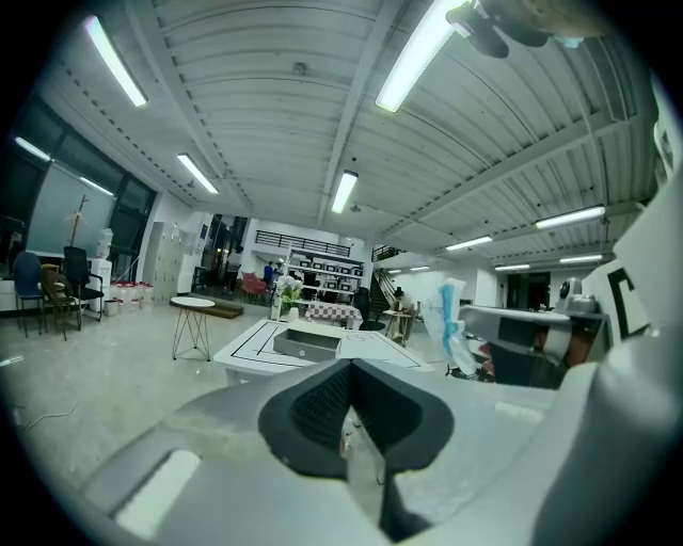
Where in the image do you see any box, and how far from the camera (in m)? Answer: [304, 344], 0.49 m
